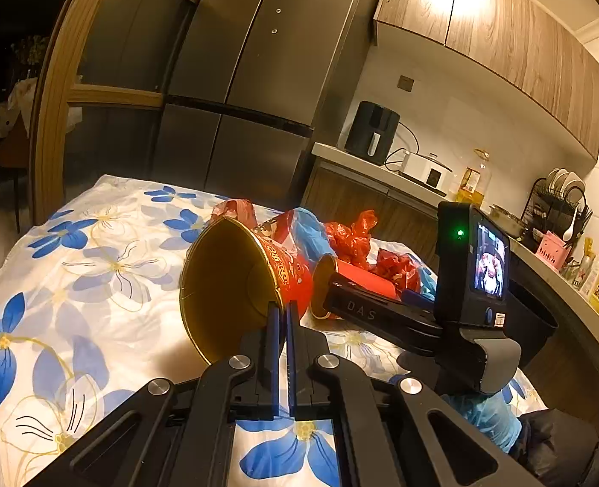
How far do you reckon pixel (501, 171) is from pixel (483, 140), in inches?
Close to 8.8 in.
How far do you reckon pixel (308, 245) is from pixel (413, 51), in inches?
Close to 58.1 in.
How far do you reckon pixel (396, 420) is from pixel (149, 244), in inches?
Close to 11.7 in.
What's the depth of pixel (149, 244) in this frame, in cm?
I'd estimate 27.1 cm.
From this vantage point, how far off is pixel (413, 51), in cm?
About 108.9 cm.
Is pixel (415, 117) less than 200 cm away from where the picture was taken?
Yes.
